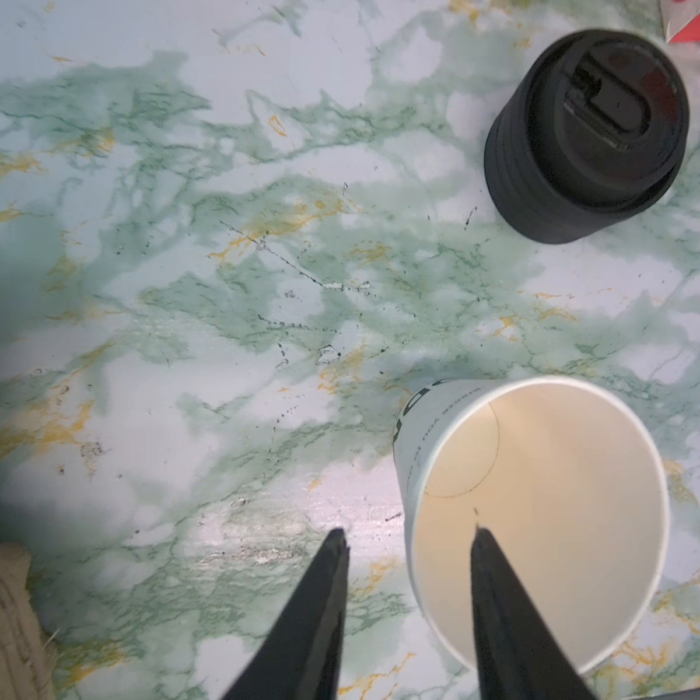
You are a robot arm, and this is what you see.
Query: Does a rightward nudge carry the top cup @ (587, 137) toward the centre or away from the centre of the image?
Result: away from the centre
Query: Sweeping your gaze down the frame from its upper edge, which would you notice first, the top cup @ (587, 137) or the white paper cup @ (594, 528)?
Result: the top cup
